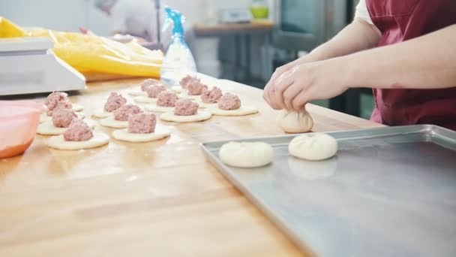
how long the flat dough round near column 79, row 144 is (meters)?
~0.115 m.
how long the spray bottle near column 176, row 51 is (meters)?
~0.209 m.
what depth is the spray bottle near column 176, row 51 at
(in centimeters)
~220.2 cm.
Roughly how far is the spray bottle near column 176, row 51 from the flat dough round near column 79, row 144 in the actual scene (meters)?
~0.804 m.
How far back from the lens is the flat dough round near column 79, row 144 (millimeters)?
~1448 mm.
